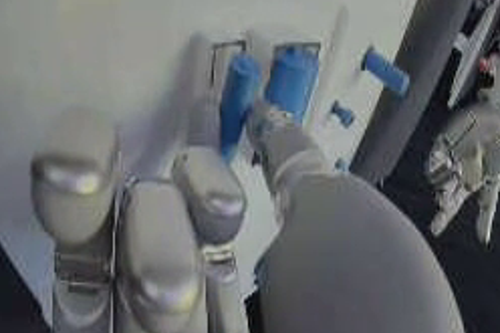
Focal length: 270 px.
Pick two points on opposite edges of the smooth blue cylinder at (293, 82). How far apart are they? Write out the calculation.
Actual size ≈ 2.4 cm
Endpoints: (270, 75), (311, 88)
Size in pixels = √((311 - 270)² + (88 - 75)²) = 43 px
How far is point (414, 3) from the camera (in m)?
0.256
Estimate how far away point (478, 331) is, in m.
0.828
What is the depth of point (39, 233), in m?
0.112
